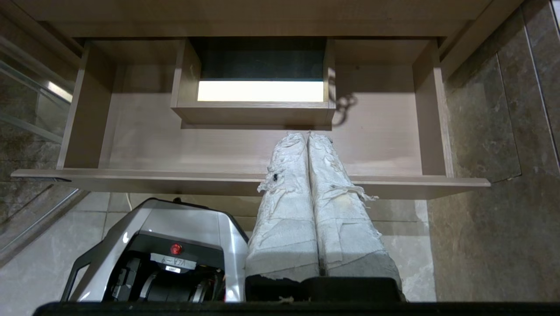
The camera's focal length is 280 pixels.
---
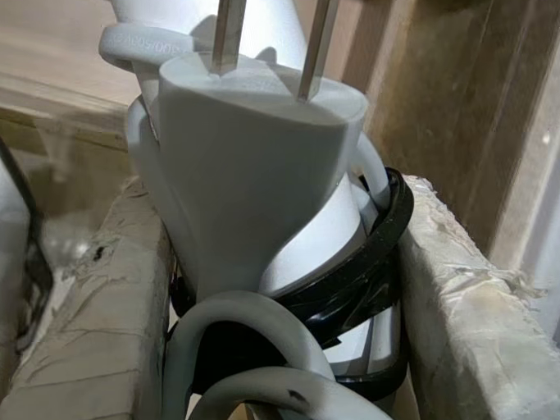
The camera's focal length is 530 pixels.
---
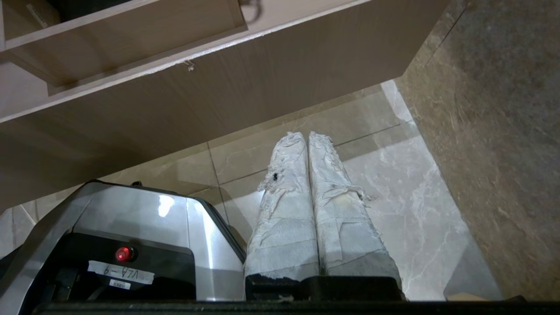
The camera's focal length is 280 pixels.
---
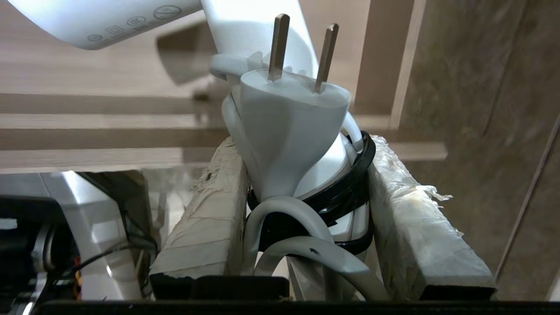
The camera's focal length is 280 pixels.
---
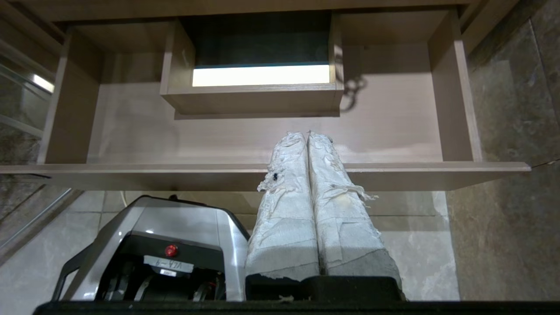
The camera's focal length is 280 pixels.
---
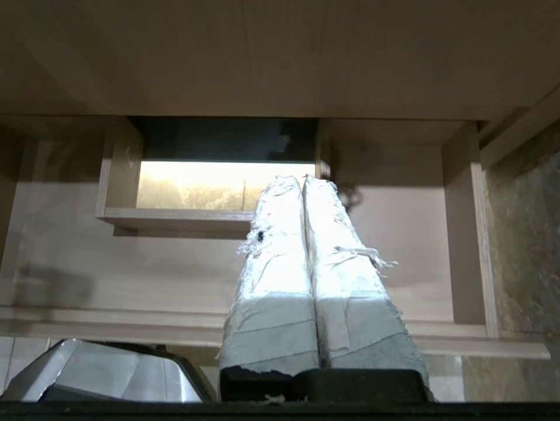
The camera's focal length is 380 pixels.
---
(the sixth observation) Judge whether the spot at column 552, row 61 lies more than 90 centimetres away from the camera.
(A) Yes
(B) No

B

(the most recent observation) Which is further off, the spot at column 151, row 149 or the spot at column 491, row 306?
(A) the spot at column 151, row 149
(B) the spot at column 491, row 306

A

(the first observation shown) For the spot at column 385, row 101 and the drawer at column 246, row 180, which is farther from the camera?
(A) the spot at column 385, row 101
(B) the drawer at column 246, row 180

A

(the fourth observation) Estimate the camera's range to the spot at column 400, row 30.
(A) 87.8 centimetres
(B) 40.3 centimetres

B

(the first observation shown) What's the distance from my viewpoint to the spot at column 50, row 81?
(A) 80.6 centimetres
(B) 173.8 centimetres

A

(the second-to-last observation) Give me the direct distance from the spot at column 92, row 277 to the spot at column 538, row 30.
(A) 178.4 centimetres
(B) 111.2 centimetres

B

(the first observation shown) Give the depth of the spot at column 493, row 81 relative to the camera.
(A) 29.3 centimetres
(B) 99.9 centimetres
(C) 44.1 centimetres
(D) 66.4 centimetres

D

